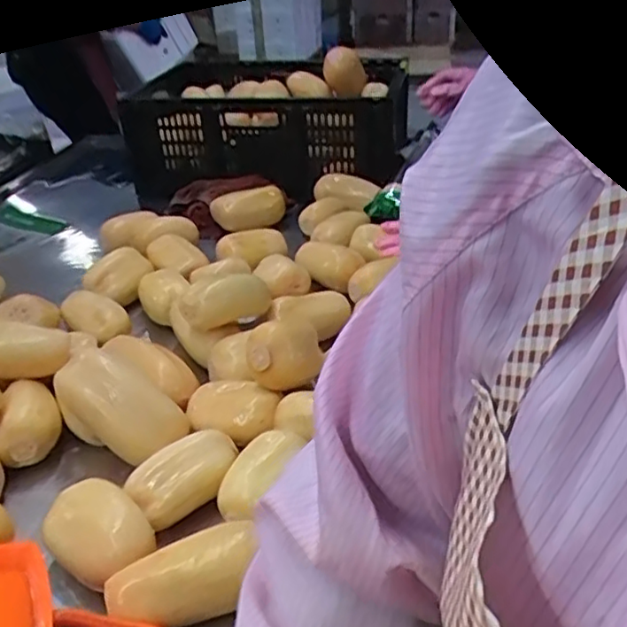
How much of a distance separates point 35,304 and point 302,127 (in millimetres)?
622

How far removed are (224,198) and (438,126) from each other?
0.448 metres

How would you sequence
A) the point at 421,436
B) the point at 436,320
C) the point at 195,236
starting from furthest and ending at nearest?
the point at 195,236 → the point at 421,436 → the point at 436,320

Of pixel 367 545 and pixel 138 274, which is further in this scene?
pixel 138 274

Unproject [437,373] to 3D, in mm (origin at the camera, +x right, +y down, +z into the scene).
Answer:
(57, 28, 295)

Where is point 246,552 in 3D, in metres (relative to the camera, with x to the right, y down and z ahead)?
(-0.061, 0.217, 0.581)

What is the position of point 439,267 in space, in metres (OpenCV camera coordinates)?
(0.053, -0.019, 0.266)

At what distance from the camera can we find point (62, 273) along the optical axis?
1163 millimetres

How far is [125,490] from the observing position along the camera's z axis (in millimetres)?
647

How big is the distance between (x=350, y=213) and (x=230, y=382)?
49.4cm

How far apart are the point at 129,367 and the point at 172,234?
0.388 m

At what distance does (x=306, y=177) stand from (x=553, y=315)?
1076 mm

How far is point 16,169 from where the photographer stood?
4.791 ft

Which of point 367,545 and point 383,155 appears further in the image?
point 383,155

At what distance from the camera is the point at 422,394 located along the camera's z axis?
1.022 feet

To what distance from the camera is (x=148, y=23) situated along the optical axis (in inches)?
84.46

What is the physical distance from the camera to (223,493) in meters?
0.639

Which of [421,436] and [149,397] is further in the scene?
[149,397]

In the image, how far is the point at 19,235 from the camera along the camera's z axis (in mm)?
1249

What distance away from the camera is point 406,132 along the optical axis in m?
1.506

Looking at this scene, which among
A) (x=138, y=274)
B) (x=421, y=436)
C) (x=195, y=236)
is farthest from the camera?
(x=195, y=236)

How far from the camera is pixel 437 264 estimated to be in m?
0.267

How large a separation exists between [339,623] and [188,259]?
75.3 centimetres
